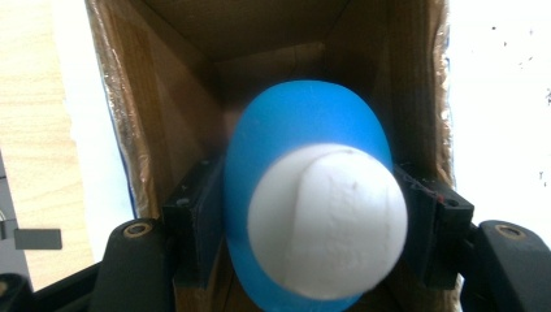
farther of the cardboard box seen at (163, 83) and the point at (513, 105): point at (513, 105)
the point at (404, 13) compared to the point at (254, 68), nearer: point at (404, 13)
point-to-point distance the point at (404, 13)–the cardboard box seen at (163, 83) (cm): 9.2
